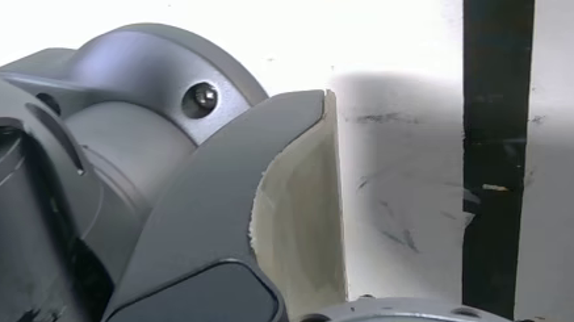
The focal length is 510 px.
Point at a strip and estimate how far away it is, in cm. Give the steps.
Pixel: (495, 117)
Edges: (463, 123), (527, 127)
Apparent span = √((527 - 463)² + (127 - 123)²) = 64 px
True span ≈ 2.0 cm
Depth = focal length · true span / apparent span = 510 · 2.0 / 64 = 15.9 cm
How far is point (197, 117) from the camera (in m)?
0.18
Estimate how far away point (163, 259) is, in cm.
7.6
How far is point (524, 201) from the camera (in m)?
0.18
